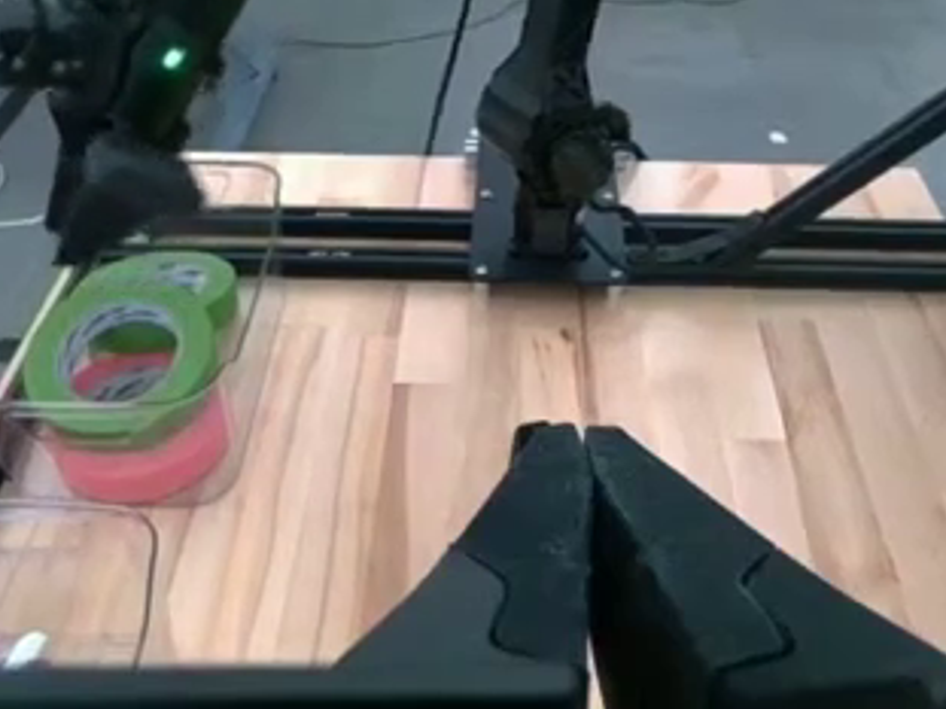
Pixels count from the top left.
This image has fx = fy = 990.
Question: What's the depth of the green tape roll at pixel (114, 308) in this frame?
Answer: 683 mm

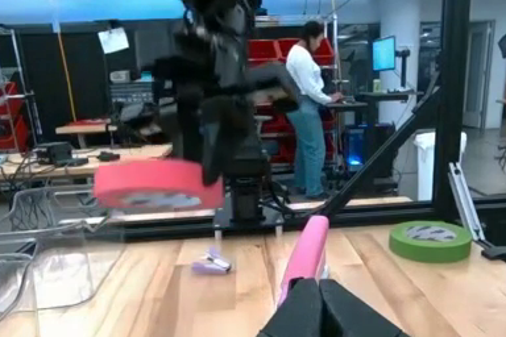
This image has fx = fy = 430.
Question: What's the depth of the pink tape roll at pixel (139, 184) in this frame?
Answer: 359 mm

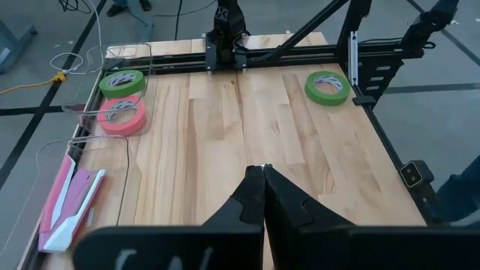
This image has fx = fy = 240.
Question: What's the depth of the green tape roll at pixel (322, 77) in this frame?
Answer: 708 mm

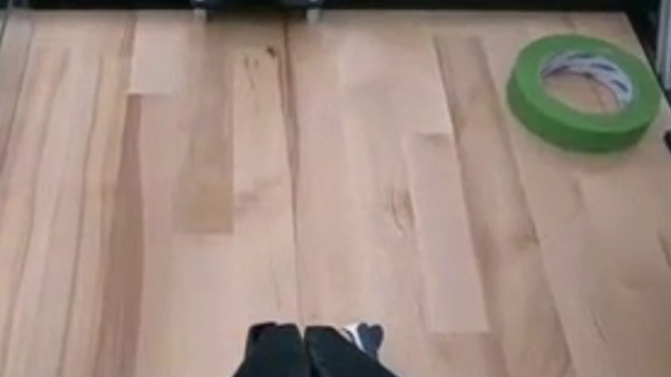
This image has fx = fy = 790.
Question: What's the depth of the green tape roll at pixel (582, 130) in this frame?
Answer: 641 mm

